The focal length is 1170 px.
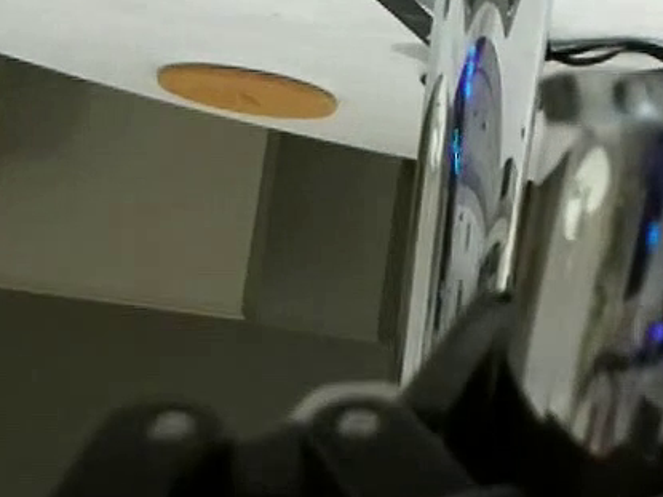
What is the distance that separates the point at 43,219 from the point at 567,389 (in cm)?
582.6

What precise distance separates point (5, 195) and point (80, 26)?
4901mm

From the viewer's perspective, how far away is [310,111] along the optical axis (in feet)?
4.272

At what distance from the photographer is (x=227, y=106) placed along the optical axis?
1.341 meters

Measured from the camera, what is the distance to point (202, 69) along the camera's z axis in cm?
118.3

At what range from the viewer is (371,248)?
611.4cm

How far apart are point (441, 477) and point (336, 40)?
914 millimetres

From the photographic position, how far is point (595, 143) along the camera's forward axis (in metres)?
0.130

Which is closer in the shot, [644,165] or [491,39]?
[644,165]

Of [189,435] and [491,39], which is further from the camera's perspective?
[491,39]

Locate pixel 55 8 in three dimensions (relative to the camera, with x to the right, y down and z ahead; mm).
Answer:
(-240, -211, 1046)

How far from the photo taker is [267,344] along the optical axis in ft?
23.936

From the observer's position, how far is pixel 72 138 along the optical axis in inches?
225.93

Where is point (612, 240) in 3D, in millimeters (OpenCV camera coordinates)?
(31, -1, 127)

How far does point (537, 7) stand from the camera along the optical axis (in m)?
0.353

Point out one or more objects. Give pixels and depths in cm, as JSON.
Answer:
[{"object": "spout", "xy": [489, 24], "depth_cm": 34.9}]

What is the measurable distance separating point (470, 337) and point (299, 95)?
43.56 inches
